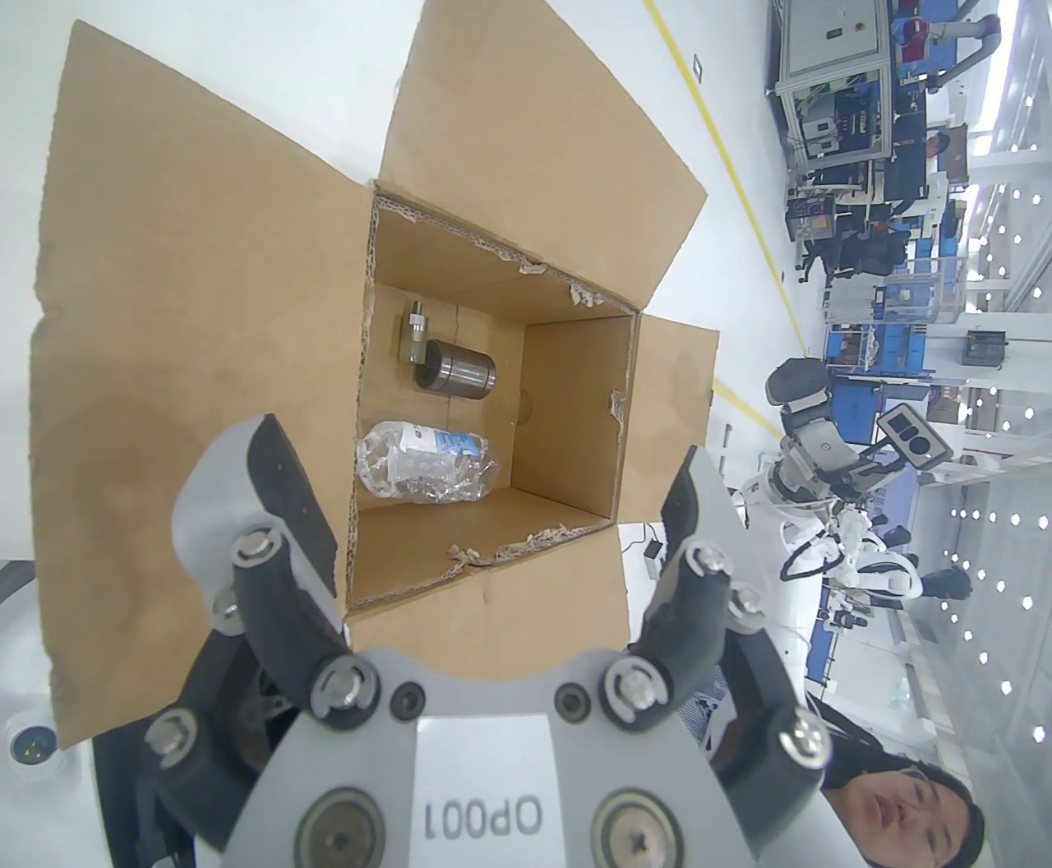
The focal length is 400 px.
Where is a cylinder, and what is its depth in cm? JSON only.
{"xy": [450, 369], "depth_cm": 38.8}
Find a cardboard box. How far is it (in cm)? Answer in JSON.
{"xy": [217, 279], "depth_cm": 14.7}
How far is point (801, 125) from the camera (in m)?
3.45
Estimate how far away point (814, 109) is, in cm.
331.1
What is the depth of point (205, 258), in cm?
14.2
